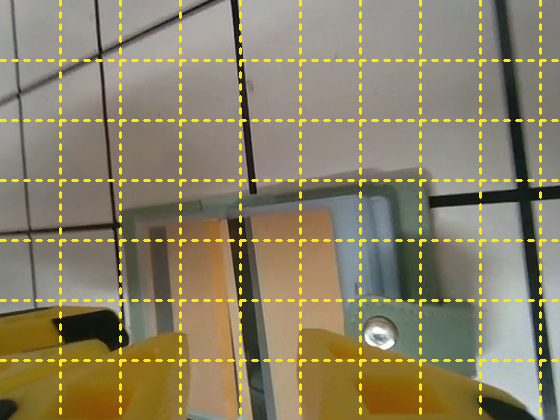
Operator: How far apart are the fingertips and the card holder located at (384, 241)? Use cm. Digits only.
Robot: 8.3
